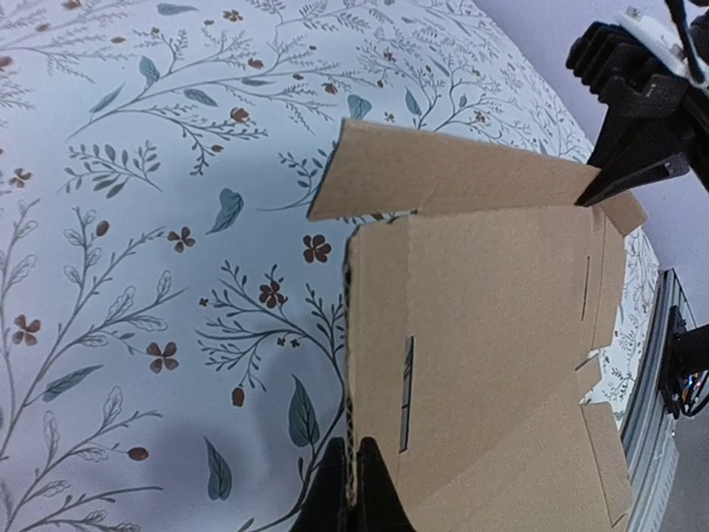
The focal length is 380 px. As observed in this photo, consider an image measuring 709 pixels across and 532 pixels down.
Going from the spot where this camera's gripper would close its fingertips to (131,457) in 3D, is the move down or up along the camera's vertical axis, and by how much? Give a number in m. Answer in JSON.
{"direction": "down", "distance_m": 0.025}

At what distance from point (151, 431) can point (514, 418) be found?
183mm

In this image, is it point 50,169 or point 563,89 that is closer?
point 50,169

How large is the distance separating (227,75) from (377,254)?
188 mm

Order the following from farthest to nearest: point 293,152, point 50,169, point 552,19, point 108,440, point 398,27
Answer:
point 552,19
point 398,27
point 293,152
point 50,169
point 108,440

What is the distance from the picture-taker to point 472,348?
0.488 ft

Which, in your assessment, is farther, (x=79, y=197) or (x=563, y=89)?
(x=563, y=89)

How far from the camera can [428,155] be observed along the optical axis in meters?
0.096

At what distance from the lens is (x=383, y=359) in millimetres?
98

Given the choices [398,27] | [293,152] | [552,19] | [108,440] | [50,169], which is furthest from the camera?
[552,19]

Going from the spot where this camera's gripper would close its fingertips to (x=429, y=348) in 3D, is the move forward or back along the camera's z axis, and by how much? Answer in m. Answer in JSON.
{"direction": "forward", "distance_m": 0.039}

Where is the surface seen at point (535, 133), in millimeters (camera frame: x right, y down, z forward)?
(219, -150, 396)

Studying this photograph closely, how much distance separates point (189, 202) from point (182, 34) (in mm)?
137

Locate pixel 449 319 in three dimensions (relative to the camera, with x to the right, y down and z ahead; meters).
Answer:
(0.036, 0.022, 0.136)

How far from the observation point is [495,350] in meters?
0.161

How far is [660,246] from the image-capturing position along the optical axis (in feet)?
1.717

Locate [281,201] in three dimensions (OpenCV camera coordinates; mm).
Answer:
(-37, -31, 197)

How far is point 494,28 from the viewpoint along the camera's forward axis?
516 millimetres

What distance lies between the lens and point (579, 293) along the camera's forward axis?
0.712 feet

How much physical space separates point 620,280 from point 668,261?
42.8 cm

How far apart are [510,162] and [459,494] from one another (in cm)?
16.0

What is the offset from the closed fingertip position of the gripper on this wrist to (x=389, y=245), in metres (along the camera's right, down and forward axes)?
(0.009, -0.056, 0.004)

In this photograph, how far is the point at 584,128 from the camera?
1.790ft

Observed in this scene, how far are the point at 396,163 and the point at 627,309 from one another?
410 millimetres

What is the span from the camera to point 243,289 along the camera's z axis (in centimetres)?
16.8

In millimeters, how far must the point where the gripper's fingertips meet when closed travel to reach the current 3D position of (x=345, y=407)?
78
